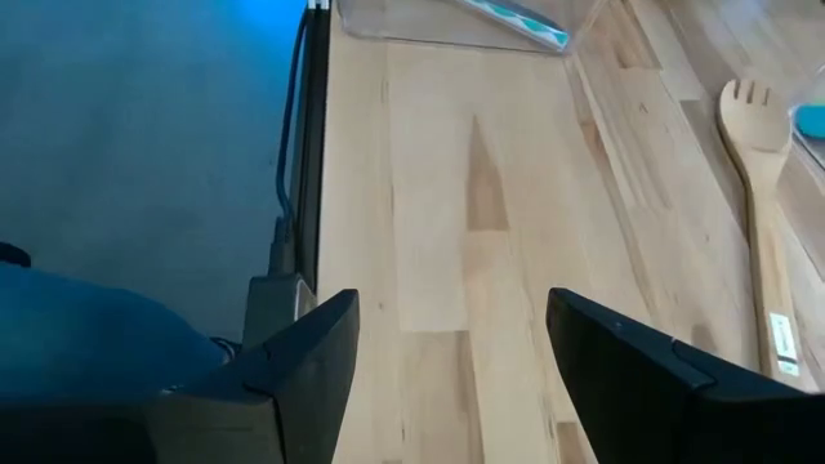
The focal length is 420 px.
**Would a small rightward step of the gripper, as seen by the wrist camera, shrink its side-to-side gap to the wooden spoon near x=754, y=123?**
yes

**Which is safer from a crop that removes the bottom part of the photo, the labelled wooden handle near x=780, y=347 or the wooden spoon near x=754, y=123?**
the wooden spoon

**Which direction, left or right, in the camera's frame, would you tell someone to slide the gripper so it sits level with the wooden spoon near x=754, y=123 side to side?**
right

